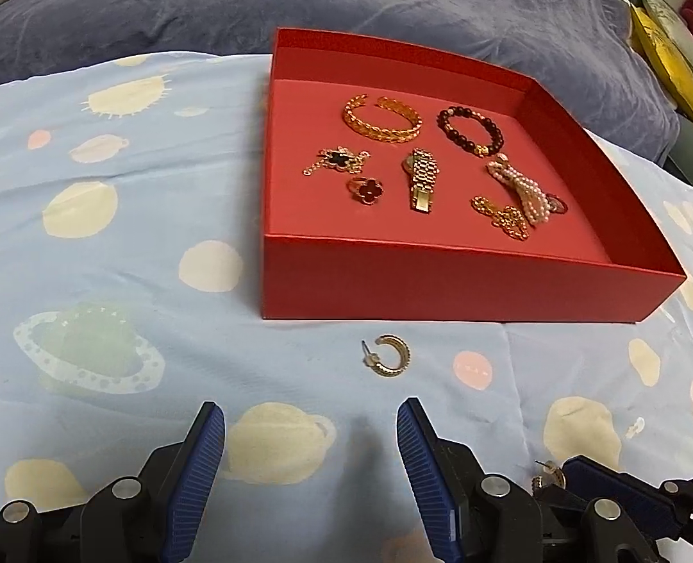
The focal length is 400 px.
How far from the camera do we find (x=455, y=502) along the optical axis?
71 mm

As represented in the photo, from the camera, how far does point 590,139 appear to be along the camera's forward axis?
0.830 ft

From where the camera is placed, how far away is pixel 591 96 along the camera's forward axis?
0.777m

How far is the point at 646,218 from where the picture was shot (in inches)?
8.09

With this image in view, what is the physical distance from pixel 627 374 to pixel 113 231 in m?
0.293

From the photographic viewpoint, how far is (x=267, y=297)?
14.9 centimetres

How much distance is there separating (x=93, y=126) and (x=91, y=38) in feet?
1.983

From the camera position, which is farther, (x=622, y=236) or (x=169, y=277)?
(x=622, y=236)

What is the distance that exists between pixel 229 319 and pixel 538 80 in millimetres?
908

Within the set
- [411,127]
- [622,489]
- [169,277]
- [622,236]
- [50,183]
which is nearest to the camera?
[622,489]

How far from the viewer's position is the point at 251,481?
0.392ft

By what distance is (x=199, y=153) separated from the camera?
22.1 cm

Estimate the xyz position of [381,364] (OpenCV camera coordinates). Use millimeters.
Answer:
(14, 33, 157)

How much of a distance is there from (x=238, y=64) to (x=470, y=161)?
8.51 inches

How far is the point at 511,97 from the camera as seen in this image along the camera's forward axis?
33.0 centimetres

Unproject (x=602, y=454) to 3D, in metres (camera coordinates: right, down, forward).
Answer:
(0.128, 0.080, 0.151)

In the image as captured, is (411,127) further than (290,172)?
Yes

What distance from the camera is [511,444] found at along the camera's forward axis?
0.484ft

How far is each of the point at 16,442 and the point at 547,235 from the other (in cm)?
30.7

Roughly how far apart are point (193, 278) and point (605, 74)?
3.704 ft

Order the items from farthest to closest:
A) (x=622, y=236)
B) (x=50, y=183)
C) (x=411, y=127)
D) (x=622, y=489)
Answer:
1. (x=411, y=127)
2. (x=622, y=236)
3. (x=50, y=183)
4. (x=622, y=489)

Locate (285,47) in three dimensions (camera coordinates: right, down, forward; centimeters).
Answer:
(-4.5, -19.0, 27.8)

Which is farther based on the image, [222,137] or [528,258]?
[222,137]
